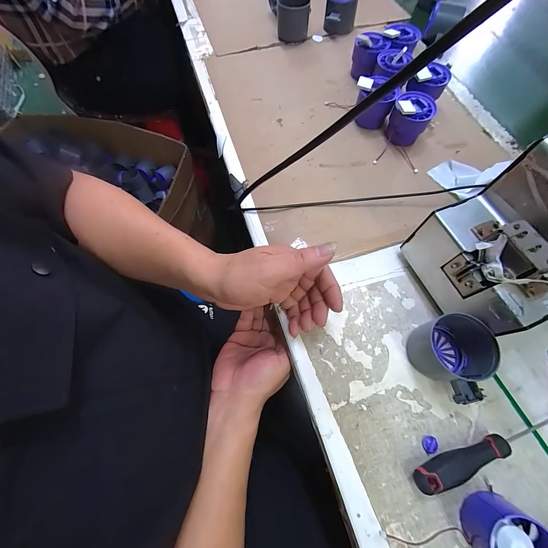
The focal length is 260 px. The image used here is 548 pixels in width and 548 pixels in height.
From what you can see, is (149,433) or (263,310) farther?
(263,310)

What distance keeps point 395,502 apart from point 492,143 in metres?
0.506

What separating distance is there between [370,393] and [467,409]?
0.096 metres

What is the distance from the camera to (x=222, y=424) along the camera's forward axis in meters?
0.262

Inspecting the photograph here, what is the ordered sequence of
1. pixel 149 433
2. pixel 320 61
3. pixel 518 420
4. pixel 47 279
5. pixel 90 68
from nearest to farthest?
pixel 47 279
pixel 149 433
pixel 518 420
pixel 320 61
pixel 90 68

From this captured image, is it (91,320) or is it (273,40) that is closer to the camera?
(91,320)

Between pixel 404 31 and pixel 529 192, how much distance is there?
0.384 m

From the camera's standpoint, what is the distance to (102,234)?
10.59 inches

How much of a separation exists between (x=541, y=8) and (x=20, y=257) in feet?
3.556

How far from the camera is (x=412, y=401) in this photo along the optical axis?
0.260 m

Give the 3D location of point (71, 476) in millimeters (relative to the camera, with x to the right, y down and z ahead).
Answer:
(-137, 136, 174)

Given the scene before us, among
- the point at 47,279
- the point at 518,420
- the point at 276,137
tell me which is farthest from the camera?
the point at 276,137

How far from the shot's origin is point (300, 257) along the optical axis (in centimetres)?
21.8

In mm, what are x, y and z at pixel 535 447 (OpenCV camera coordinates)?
(249, 165, 245)

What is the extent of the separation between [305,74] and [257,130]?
169mm

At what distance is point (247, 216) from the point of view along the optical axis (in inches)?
13.77

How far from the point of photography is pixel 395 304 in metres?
0.300

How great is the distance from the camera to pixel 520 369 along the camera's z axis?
273 millimetres

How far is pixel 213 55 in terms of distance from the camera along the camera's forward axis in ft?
1.598

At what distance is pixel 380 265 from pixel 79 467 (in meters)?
0.334

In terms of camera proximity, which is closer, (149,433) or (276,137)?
(149,433)

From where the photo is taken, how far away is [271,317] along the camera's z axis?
0.355m

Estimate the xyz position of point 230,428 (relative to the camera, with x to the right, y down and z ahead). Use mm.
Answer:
(-43, 156, 260)
